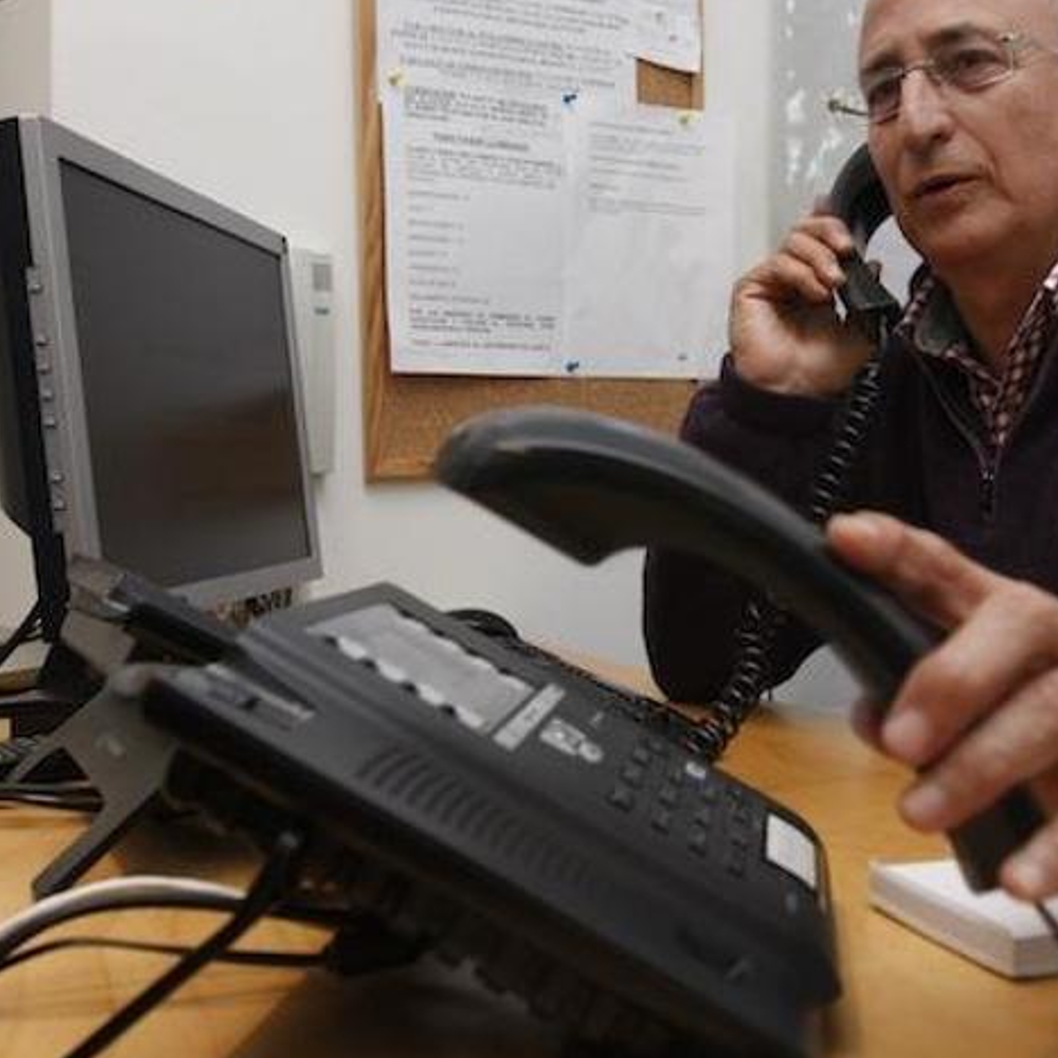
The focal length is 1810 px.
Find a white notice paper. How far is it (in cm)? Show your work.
Position in the image: (473, 229)
Opposite edges: (464, 91), (482, 374)
Size in pixels = sqrt((482 - 464)**2 + (374 - 91)**2) = 284 px
Physical size ~ 27.0 cm
Distance from the camera = focal length * physical size / size in pixels = 1810 * 27.0 / 284 = 172.1 cm
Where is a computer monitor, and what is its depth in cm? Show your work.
Position in the image: (136, 371)
Opposite edges: (37, 118), (227, 597)
Size in pixels = sqrt((227 - 37)**2 + (597 - 118)**2) = 515 px
Physical size ~ 30.9 cm
Distance from the camera = focal length * physical size / size in pixels = 1810 * 30.9 / 515 = 108.6 cm
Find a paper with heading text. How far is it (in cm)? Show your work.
Position in the image: (647, 243)
Opposite edges: (640, 376), (652, 107)
Size in pixels = sqrt((652 - 640)**2 + (376 - 107)**2) = 269 px
Physical size ~ 27.4 cm
Distance from the camera = focal length * physical size / size in pixels = 1810 * 27.4 / 269 = 184.4 cm
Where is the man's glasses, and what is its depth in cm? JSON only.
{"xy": [946, 71], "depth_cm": 132.9}
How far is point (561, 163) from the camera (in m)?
1.772
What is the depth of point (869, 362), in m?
1.380
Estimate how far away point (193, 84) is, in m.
1.583
